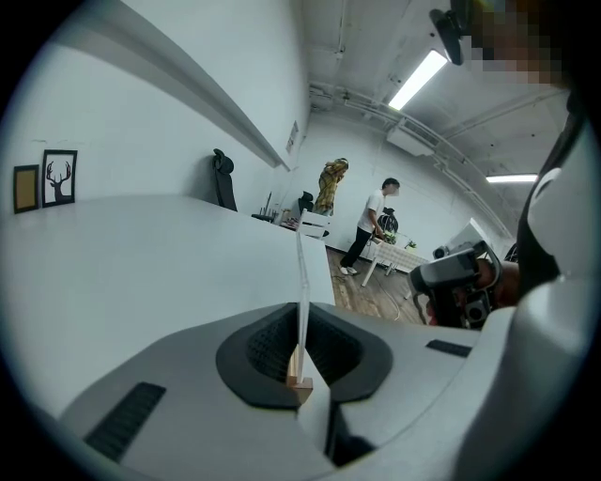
(1) distance from camera to the point at (262, 205)? Answer in meters.
Solution: ~2.23 metres
(2) What's the camera depth reading for the point at (337, 280)? Answer in meters.
Solution: ~1.95 metres
(3) Depth to the point at (347, 225), please. Answer in meters.
Solution: ~2.95 metres
(4) What distance separates the point at (342, 131) from the camera? Answer in meters.
Solution: ~2.46 metres
(5) What's the length of the vector from the point at (337, 280) to the point at (230, 301)? Answer in meters.
Solution: ~1.92 metres
